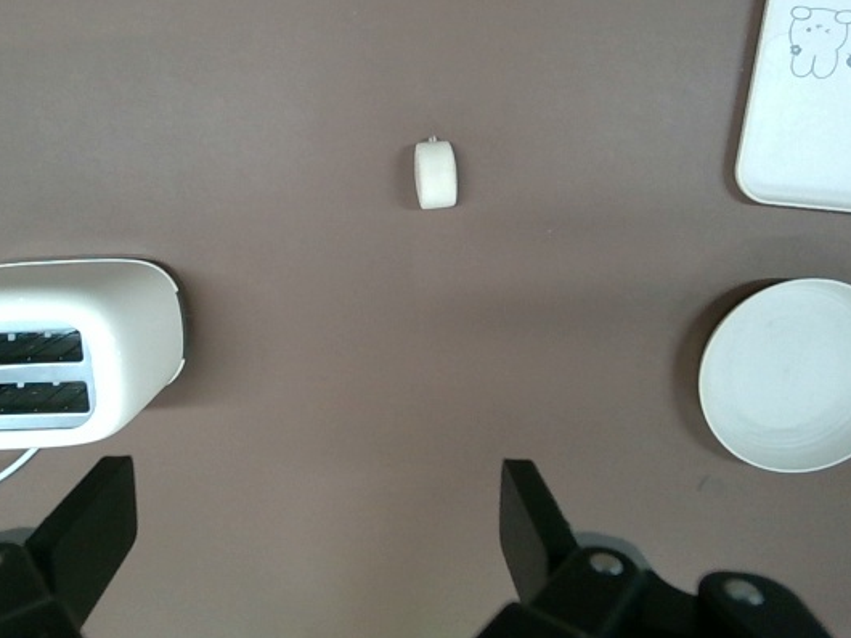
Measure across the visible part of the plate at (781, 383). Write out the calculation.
Actual span ≈ 19.8 cm
Edges: (782, 283), (782, 471)
Span in pixels = 471 - 283 = 188 px
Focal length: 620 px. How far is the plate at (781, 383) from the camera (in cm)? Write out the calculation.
Depth = focal length * actual span / span in pixels = 620 * 19.8 / 188 = 65.3 cm
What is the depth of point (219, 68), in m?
0.601
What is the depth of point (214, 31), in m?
0.596
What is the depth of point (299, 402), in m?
0.650
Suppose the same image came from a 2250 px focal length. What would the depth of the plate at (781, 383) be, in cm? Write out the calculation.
Depth = focal length * actual span / span in pixels = 2250 * 19.8 / 188 = 237.0 cm
